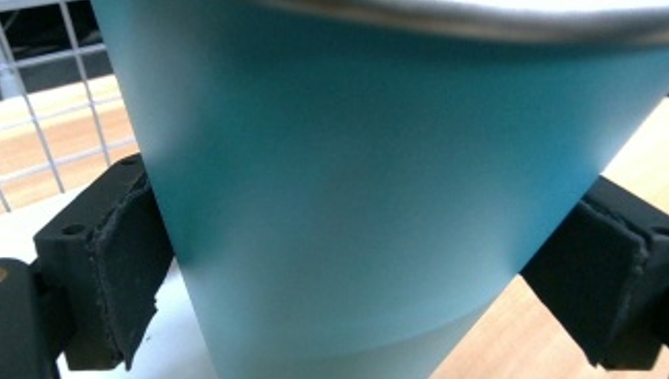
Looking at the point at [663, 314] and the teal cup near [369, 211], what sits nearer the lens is the teal cup near [369, 211].
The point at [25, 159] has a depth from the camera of 26.4 centimeters.
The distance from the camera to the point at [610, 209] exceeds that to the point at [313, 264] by 2.2 centimeters.
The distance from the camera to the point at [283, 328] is 7.2 centimeters.
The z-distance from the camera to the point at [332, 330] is 7.0 centimeters.
